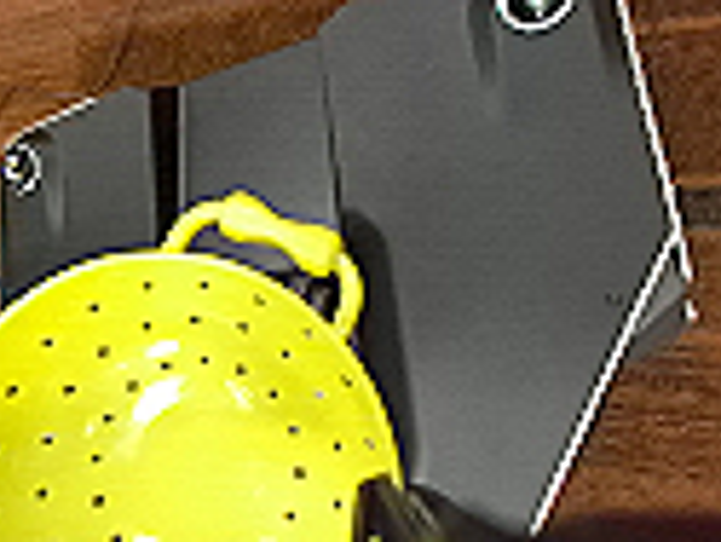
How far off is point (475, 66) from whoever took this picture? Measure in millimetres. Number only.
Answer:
405
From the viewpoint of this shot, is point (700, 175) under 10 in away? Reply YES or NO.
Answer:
NO
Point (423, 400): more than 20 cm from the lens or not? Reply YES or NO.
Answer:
YES
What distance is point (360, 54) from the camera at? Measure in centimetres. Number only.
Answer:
43.7
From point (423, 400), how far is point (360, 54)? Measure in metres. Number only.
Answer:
0.284
